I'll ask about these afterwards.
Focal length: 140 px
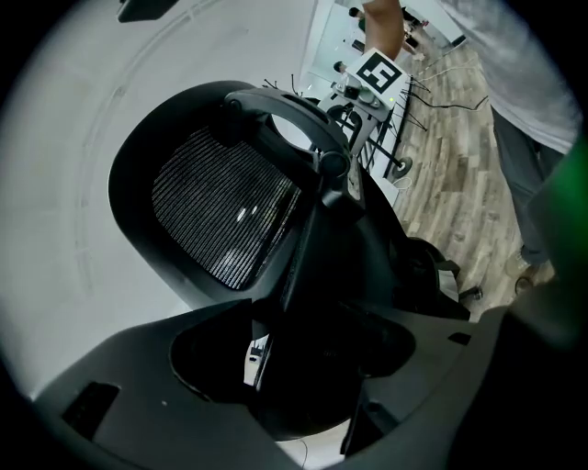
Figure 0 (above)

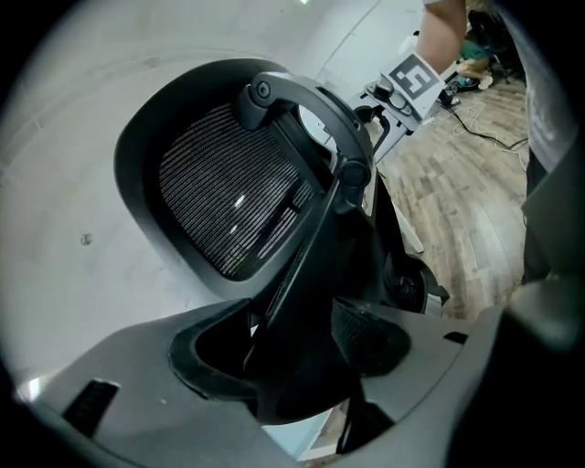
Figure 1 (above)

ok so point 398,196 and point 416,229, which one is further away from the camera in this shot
Probably point 398,196.
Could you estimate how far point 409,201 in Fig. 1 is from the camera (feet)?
5.4 feet or so.
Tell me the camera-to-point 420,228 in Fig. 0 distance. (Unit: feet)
Somewhere near 4.1 feet.
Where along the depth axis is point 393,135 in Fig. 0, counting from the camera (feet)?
Its depth is about 6.5 feet.
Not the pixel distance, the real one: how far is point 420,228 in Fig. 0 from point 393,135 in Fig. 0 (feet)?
Around 6.5 feet.
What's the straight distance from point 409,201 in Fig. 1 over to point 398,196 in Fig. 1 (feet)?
It comes to 1.0 feet.
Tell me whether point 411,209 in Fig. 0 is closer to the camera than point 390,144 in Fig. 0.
yes
